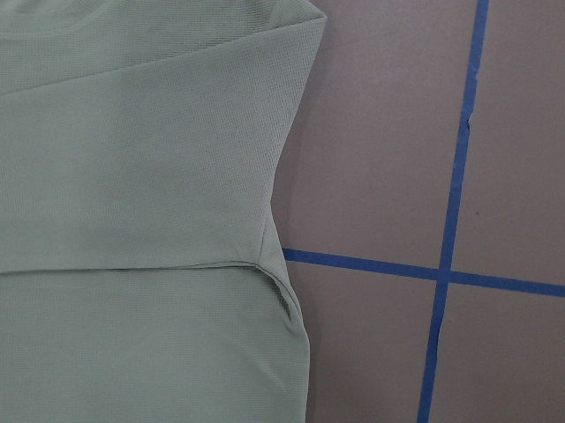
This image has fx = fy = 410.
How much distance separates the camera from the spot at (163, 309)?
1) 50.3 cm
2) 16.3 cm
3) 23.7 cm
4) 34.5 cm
4

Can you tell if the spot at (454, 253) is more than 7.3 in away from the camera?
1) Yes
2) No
1

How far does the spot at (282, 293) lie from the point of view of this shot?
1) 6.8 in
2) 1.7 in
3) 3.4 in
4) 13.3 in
4

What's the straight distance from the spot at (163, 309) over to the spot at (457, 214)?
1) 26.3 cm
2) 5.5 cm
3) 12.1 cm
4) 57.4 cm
1

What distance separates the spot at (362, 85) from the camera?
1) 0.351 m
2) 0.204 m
1

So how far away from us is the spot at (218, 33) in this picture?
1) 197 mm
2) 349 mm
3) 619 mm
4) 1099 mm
2

